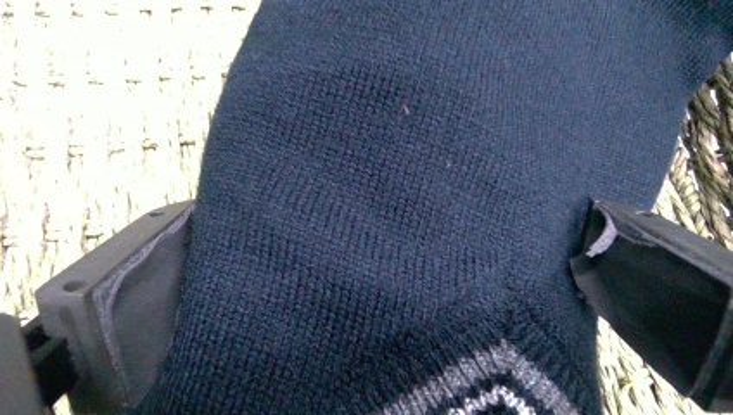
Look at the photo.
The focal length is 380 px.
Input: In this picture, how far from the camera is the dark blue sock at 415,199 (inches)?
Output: 2.7 inches
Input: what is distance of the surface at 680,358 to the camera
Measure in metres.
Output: 0.067 metres
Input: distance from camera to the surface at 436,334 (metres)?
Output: 0.062 metres
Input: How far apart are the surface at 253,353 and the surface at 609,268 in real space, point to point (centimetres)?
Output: 7.2 centimetres
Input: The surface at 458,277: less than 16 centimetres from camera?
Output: yes
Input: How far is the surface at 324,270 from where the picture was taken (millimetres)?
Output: 64 millimetres
